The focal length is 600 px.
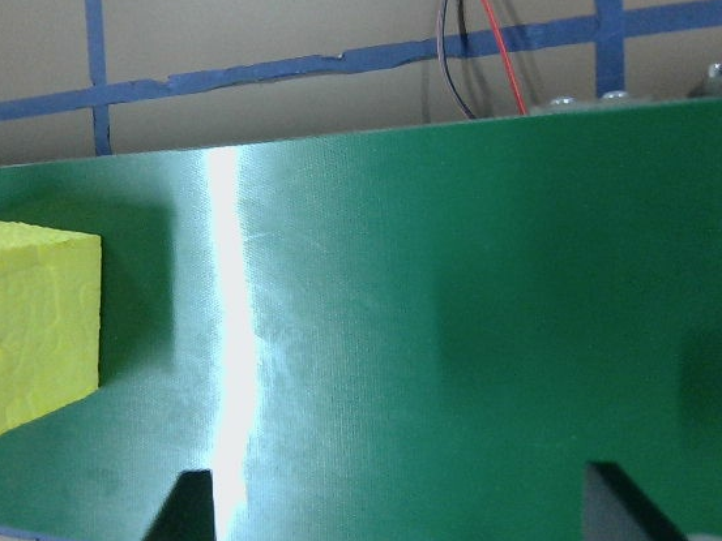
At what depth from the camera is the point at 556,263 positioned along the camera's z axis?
174 mm

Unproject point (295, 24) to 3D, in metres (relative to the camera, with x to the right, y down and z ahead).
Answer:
(-0.029, -0.109, 0.264)

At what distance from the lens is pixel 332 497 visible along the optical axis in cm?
20.2

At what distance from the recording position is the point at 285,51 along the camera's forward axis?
26.7cm

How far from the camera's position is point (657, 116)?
0.528ft

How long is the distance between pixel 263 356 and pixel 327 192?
6.1 cm

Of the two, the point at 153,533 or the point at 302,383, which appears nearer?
the point at 153,533

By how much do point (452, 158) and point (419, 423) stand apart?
83 millimetres

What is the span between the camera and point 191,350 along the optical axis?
217 millimetres

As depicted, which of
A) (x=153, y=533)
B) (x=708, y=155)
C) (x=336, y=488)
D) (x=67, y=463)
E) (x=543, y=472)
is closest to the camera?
(x=153, y=533)

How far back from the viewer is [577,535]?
0.178m

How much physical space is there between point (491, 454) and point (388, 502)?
0.038 metres

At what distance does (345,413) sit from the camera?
0.199m

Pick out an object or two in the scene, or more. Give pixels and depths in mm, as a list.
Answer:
- block (9, 333): 195 mm

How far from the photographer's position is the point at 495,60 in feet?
0.785

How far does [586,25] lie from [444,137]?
0.093 metres

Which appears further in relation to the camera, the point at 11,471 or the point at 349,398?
the point at 11,471

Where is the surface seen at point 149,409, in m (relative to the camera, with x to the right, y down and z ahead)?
(-0.079, 0.052, 0.224)
